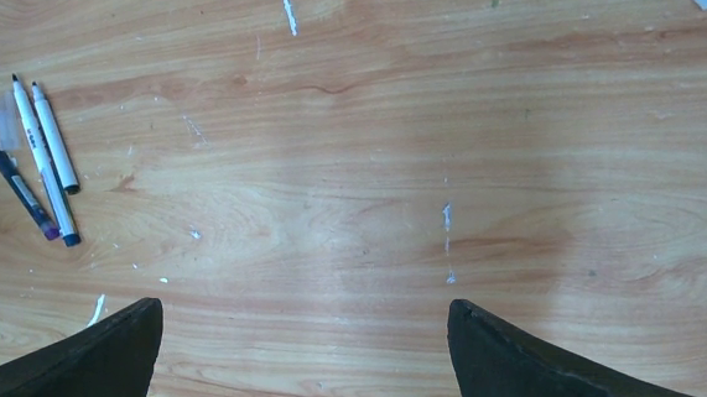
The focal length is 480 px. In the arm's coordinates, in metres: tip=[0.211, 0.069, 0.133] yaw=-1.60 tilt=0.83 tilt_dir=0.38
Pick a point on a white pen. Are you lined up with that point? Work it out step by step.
White pen: pixel (34, 136)
Where the gripper would land if lowered straight down: (385, 255)
Error right in the image ≈ -0.259 m
Error up in the image ≈ 0.073 m
Image right, in the arm's axes = (cos(yaw), sin(yaw)) = (cos(-1.60), sin(-1.60)) = (-0.029, -1.000)
Image up, in the arm's axes = (-sin(yaw), cos(yaw)) = (1.000, -0.029)
Move = error right · image right + error up · image up = -0.259 · (-0.029, -1.000) + 0.073 · (1.000, -0.029) = (0.081, 0.257) m
New position = tip + move = (0.211, 0.069) + (0.081, 0.257) = (0.292, 0.326) m
Distance to move = √(0.081² + 0.257²) = 0.269 m
Lined up (within 0.02 m)? 0.269 ≥ 0.02, so no
